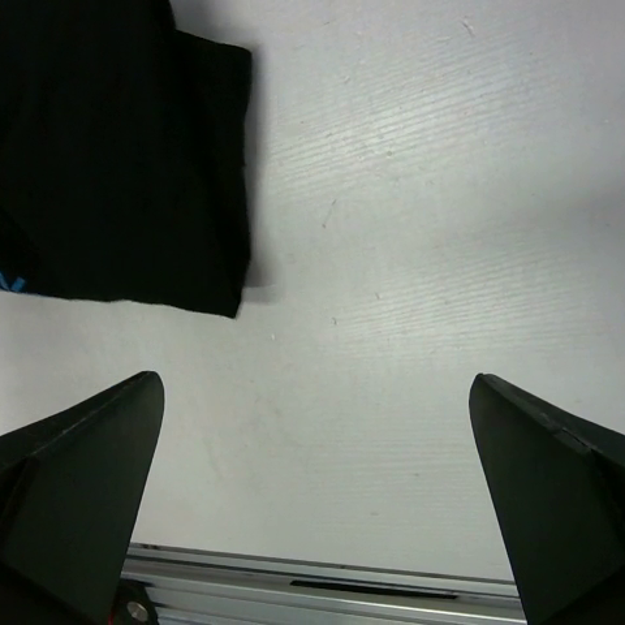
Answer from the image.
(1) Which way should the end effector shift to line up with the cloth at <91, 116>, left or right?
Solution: left
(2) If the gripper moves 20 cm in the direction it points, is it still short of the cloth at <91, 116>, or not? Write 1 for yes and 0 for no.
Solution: 1
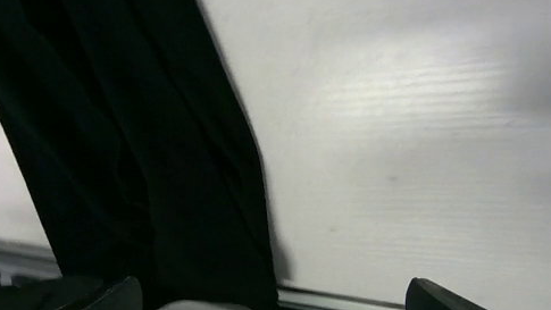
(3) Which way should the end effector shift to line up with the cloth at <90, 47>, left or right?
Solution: left
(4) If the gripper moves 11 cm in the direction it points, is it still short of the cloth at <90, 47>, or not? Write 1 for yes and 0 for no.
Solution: 1
